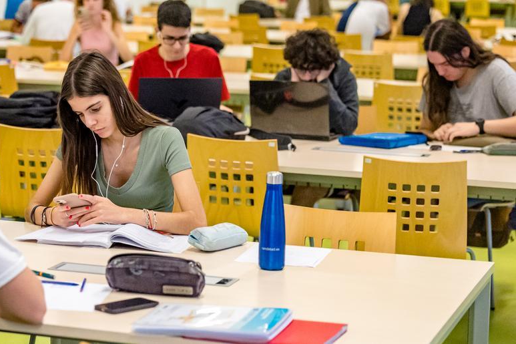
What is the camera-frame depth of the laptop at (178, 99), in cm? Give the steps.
Edge pixels: (136, 100), (221, 100)
Real span across the line of sight ≈ 36.0 cm
Span in the image = 221 - 136 = 85 px
Focal length ≈ 1090 px
Depth = focal length · real span / span in the image = 1090 · 36.0 / 85 = 461.6 cm
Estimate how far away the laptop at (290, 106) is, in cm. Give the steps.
Edge pixels: (250, 110), (329, 110)
Real span across the line of sight ≈ 34.2 cm
Span in the image = 329 - 250 = 79 px
Depth = focal length · real span / span in the image = 1090 · 34.2 / 79 = 471.9 cm
